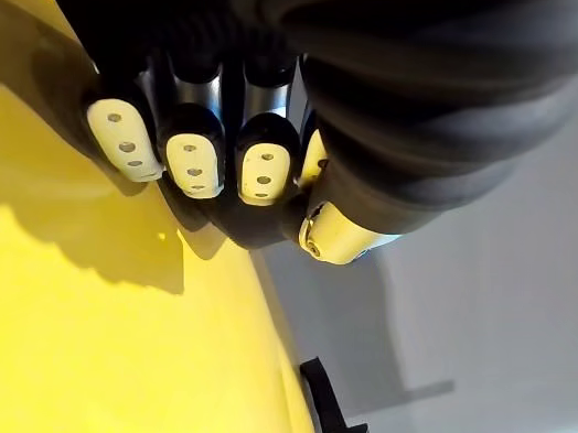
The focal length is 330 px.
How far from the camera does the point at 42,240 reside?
0.07 metres

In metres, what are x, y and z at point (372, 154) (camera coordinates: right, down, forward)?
(0.016, -0.012, 0.065)

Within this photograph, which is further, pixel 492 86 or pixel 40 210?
pixel 40 210

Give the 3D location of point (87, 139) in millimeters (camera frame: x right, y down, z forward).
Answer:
(-67, -26, 108)

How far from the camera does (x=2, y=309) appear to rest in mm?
56

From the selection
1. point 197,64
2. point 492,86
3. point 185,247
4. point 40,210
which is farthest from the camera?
point 185,247

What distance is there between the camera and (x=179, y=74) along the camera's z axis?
97mm

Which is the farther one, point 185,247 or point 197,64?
point 185,247

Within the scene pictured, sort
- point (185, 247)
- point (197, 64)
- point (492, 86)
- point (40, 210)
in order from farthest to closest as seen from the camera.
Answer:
point (185, 247) > point (197, 64) > point (40, 210) > point (492, 86)

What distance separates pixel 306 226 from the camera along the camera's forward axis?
0.368 feet

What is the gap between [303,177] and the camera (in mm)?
105

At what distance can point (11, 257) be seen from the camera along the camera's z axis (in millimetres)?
61

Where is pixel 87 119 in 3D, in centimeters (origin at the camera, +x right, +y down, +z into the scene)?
(-5.6, -2.7, 8.9)

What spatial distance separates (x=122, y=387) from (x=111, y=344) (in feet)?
0.03

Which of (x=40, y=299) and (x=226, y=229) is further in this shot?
(x=226, y=229)

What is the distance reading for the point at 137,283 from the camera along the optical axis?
0.10m

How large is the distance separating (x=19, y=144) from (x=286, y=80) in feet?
0.23

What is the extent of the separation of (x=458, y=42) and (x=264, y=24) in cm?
3.6

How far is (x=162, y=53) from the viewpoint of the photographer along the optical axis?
95mm

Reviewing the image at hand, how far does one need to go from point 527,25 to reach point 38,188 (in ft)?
0.30

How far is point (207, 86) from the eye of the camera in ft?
0.33

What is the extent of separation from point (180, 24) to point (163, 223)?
0.246 feet

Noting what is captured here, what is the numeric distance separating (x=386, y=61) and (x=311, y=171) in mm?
54
